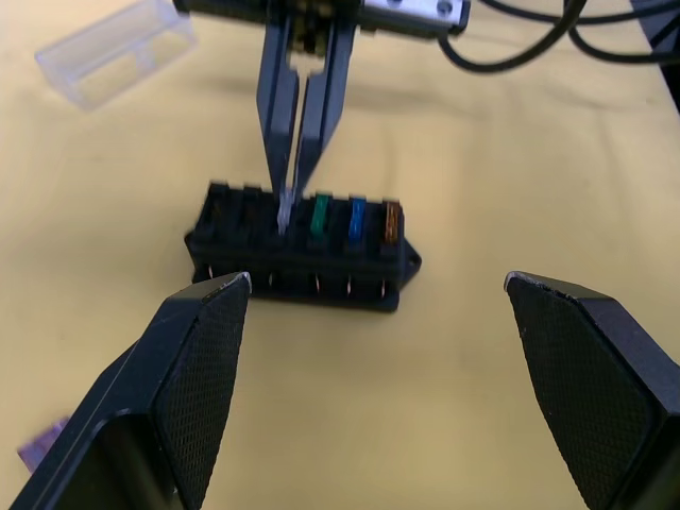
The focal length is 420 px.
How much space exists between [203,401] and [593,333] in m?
0.067

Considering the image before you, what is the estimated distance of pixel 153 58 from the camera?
290 mm

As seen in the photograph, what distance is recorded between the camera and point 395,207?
0.590 feet

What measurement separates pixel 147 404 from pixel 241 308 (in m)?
0.042

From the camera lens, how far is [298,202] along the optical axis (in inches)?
7.00

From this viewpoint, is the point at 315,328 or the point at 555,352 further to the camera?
the point at 315,328

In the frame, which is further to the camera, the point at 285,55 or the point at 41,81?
the point at 41,81

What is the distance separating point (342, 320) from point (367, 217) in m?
0.047

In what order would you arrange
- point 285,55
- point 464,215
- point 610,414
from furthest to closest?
point 464,215 > point 285,55 > point 610,414

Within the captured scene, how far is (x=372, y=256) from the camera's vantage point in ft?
0.570

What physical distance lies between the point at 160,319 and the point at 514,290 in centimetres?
7.7

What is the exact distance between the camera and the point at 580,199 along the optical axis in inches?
8.97

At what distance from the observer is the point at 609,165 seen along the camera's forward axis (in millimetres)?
243

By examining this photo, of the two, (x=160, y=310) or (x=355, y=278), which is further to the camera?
(x=355, y=278)

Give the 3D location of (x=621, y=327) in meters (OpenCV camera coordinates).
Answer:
(0.047, 0.012, 0.068)

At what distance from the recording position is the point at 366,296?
184 millimetres

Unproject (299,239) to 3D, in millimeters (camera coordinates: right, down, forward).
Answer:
(-17, -6, 175)

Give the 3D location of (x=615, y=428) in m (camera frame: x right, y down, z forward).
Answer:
(0.042, 0.027, 0.063)

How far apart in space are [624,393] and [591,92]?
0.284 m

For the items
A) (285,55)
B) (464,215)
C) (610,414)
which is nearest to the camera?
(610,414)

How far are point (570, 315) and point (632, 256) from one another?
169 mm

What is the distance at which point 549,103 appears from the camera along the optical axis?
27.2cm

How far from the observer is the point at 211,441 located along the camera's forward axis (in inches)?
2.98
